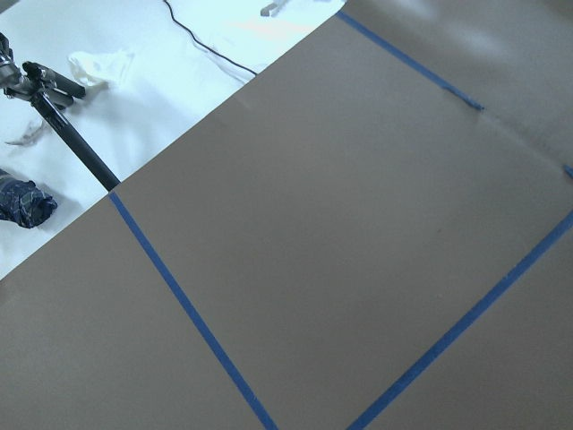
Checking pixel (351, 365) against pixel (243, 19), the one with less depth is pixel (351, 365).
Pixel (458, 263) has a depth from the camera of 42 cm.
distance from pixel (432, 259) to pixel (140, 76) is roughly 66 cm
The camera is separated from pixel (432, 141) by 48 cm.
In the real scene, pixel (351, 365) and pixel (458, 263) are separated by 15 cm, point to point.
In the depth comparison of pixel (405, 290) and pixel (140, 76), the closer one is pixel (405, 290).
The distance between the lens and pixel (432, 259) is 43 cm.
